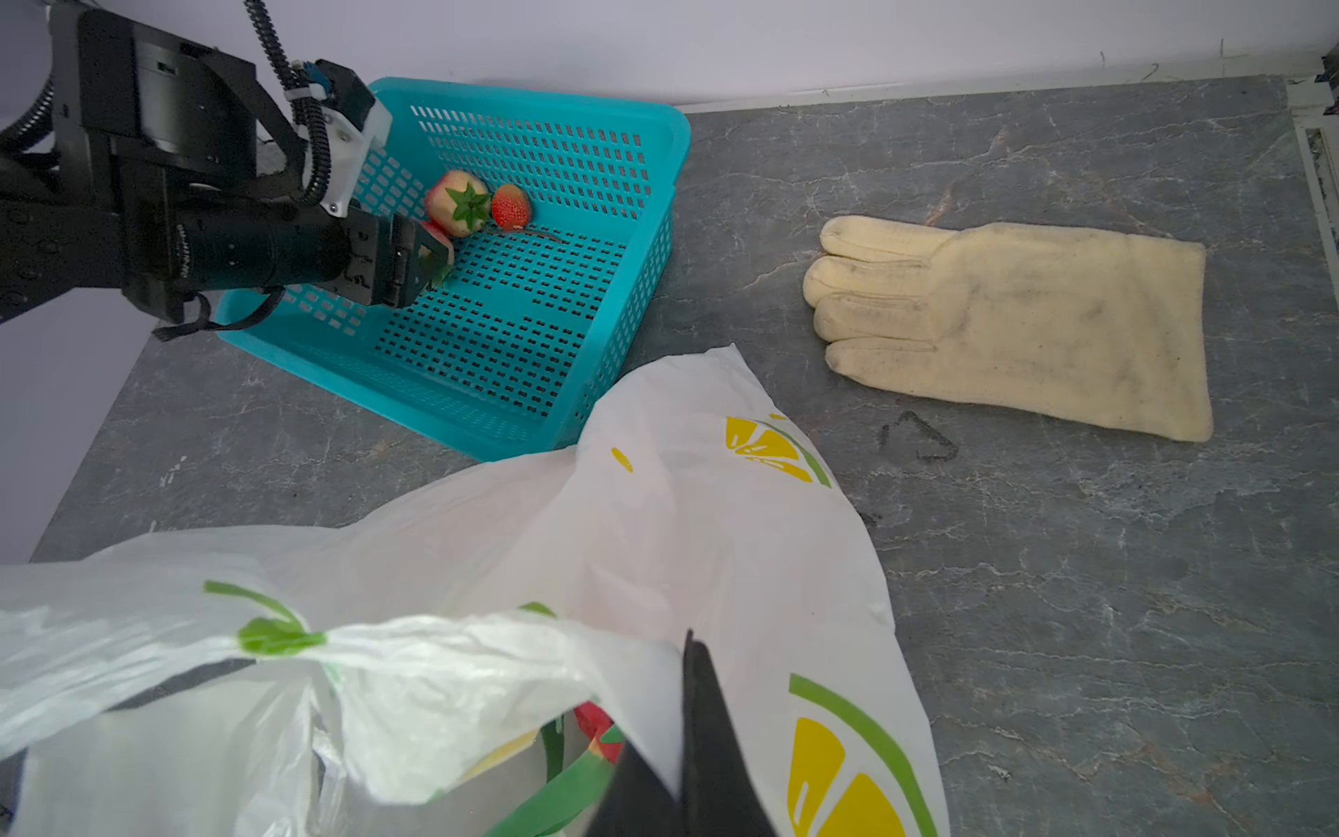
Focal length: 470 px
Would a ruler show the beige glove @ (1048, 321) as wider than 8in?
No.
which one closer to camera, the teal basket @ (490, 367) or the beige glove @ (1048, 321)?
The beige glove.
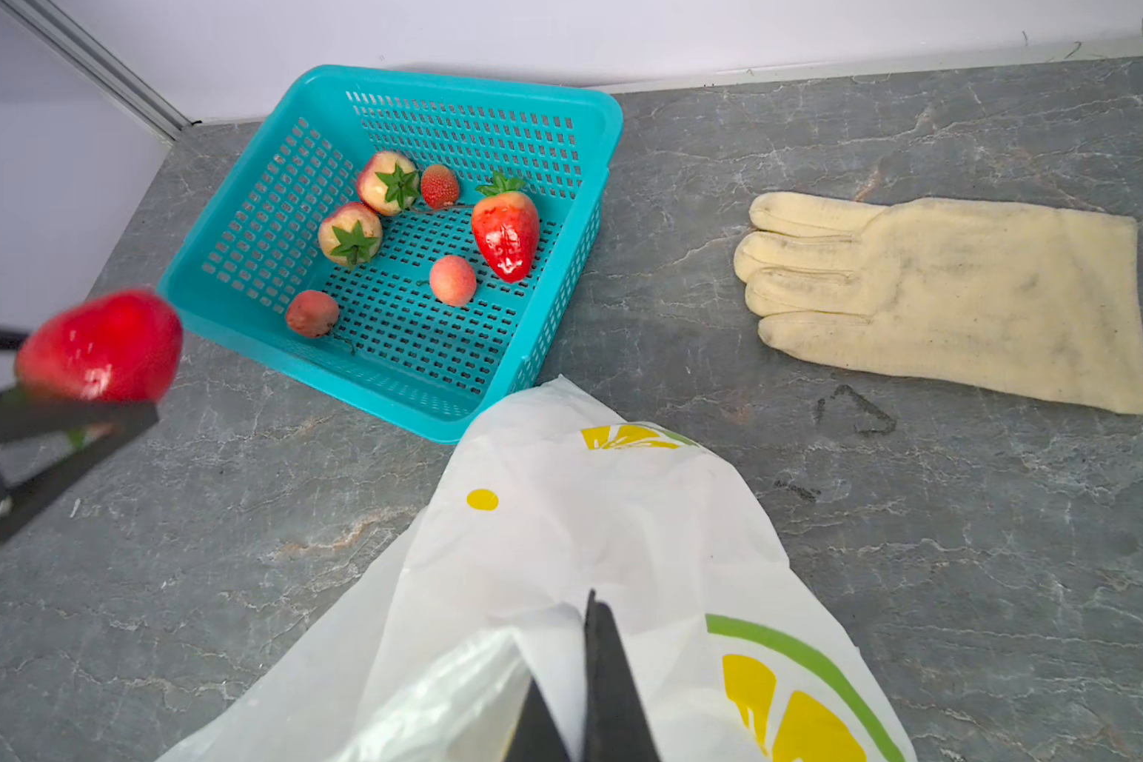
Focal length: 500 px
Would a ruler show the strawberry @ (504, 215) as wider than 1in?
Yes.
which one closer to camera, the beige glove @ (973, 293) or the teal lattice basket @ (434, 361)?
The beige glove.
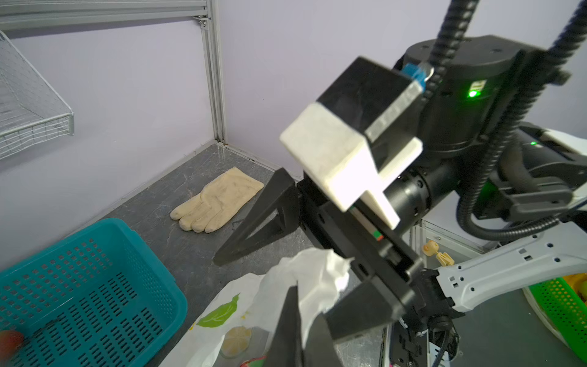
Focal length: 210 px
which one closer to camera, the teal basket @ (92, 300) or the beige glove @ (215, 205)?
The teal basket.
